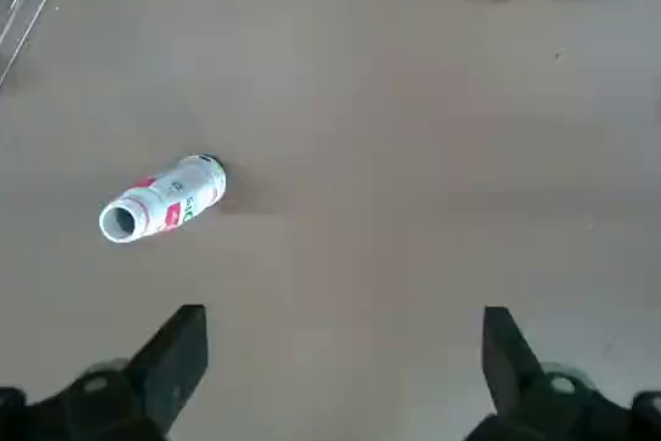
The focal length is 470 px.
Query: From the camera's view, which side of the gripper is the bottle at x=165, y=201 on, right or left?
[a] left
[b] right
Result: [a]
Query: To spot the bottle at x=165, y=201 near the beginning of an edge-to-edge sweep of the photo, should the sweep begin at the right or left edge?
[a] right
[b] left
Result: [b]
